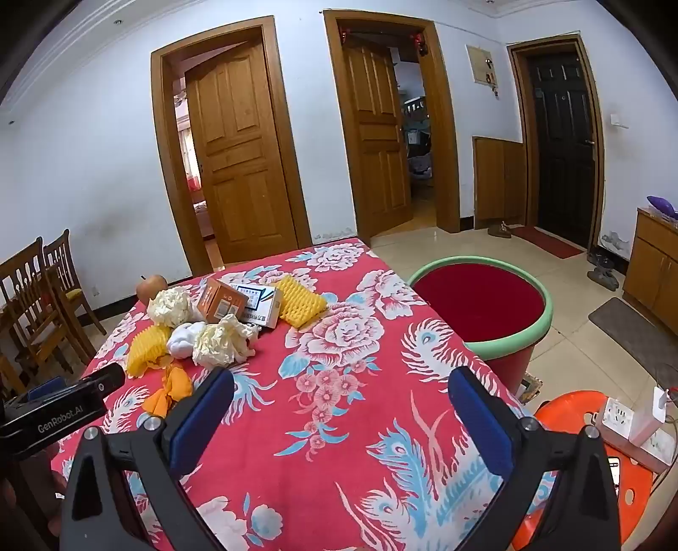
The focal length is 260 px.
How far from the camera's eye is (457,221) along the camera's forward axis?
6.963 ft

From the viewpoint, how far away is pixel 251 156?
176.4cm

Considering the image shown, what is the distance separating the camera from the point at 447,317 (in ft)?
1.60

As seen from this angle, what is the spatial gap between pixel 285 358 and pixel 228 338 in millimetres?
64

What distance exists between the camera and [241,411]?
0.20 m

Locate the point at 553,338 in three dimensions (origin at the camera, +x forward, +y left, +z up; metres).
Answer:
(0.854, -0.941, -0.194)

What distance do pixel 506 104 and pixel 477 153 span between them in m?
0.73

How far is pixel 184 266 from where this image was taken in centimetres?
175.7

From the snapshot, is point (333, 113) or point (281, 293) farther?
point (333, 113)

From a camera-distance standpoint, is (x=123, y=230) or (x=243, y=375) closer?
(x=243, y=375)

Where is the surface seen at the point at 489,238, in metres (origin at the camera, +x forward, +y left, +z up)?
(1.950, -1.290, 0.488)

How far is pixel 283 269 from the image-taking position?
0.48 metres

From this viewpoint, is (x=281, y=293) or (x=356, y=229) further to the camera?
(x=356, y=229)

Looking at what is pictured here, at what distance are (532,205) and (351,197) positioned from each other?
6.386 feet

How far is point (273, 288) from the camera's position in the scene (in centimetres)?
30.8

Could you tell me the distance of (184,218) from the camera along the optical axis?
1.59 meters

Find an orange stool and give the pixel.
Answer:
(639, 485)

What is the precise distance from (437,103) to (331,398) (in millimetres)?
2356
